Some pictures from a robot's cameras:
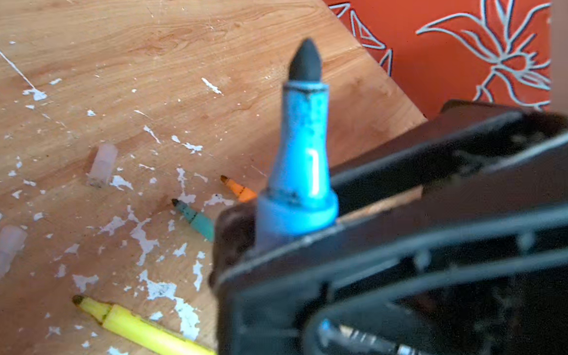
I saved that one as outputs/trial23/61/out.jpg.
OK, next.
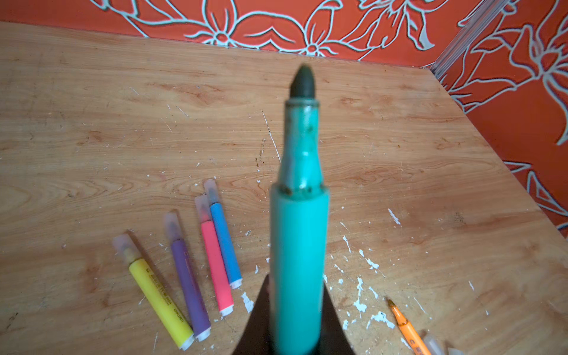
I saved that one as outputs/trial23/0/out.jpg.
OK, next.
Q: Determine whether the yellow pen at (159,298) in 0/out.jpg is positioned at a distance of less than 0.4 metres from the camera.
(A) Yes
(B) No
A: (A)
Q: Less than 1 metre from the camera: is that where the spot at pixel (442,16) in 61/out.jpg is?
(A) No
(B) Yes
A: (B)
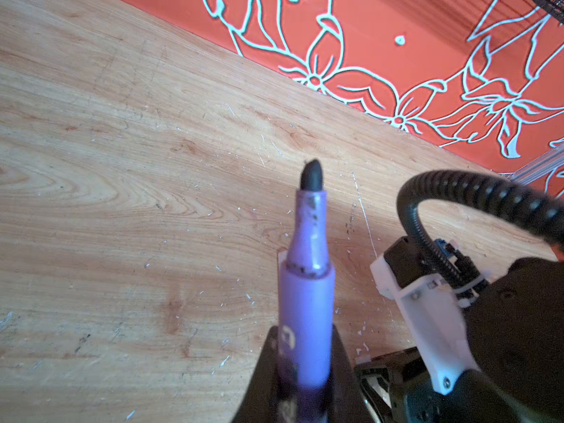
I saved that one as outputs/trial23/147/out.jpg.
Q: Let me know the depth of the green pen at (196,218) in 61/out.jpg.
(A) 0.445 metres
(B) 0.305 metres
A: (B)
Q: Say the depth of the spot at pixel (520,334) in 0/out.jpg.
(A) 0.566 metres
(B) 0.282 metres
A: (B)
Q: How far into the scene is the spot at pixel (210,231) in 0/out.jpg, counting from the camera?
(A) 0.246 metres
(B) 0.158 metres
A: (A)
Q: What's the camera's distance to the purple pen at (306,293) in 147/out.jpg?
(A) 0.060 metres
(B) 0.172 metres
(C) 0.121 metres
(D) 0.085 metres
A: (A)
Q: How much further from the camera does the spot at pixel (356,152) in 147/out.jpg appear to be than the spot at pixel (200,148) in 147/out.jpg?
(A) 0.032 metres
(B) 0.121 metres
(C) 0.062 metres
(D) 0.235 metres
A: (B)
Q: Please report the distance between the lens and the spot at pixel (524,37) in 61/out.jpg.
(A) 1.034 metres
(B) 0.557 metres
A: (B)
